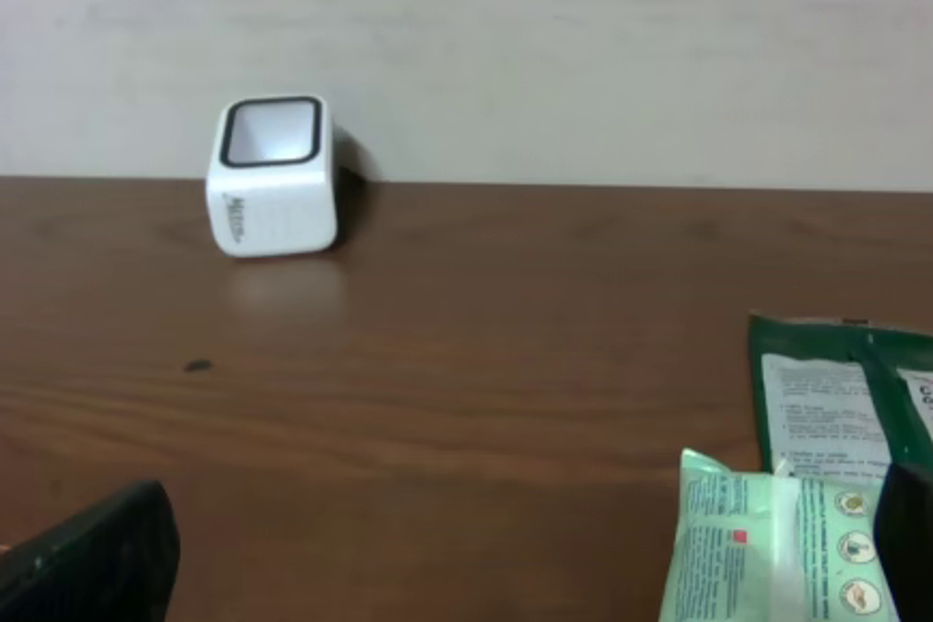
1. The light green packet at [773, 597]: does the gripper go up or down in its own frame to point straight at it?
down
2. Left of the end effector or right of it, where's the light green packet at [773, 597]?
right
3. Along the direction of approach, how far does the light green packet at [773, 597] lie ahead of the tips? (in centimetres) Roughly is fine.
about 10 centimetres
